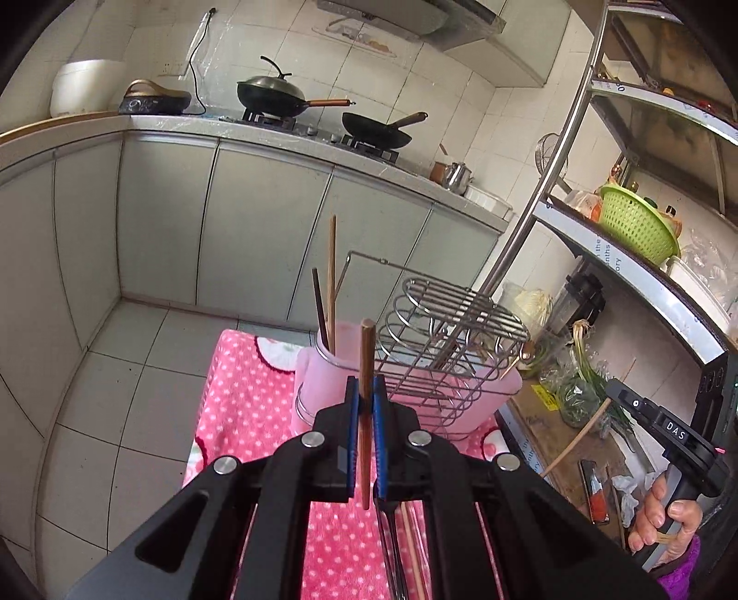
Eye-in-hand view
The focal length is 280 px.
What's the spatial distance between pixel <217, 110> and pixel <582, 272>? I need it in mm. Digits only. Answer: 1698
How far apart, point to point, are pixel <242, 333> and pixel <137, 229>? I need it in mm. Digits only. Answer: 798
How much distance separates the camera from pixel <211, 391>? I need it in mm. Digits only. Answer: 338
